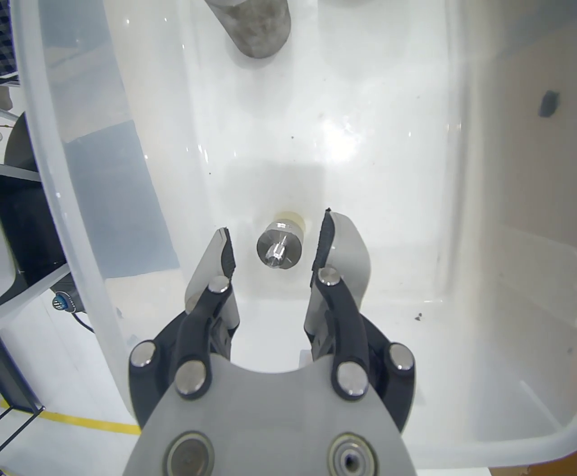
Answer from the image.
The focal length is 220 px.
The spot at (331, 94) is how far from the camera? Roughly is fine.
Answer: It's roughly 13 cm from the lens.
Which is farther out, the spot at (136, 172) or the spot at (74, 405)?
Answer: I'd go with the spot at (74, 405).
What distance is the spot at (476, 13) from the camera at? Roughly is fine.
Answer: 10 cm.
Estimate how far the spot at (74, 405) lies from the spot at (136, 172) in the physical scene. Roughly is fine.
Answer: Roughly 188 cm in a straight line.
